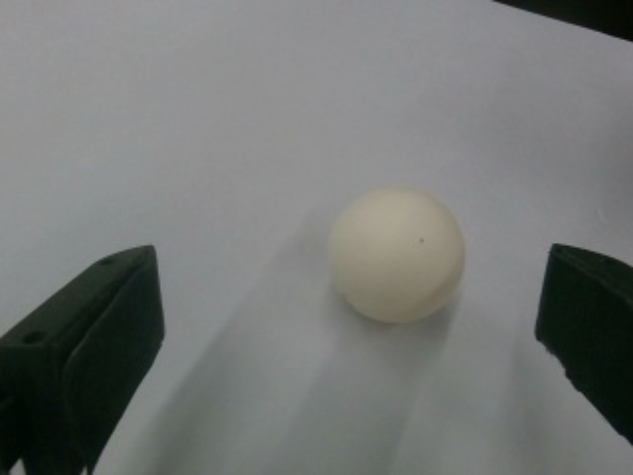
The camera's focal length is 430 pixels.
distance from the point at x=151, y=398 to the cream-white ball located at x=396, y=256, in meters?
0.075 m
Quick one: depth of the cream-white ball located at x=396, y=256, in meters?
0.111 m
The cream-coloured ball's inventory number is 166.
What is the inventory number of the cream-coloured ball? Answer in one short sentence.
The cream-coloured ball's inventory number is 166.
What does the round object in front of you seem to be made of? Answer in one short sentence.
It seems to be made of smooth, matte plastic or rubber.
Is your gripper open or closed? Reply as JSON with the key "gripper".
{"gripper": "open"}
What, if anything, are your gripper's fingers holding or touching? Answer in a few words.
Nothing at the moment
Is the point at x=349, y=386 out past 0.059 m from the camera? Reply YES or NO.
YES
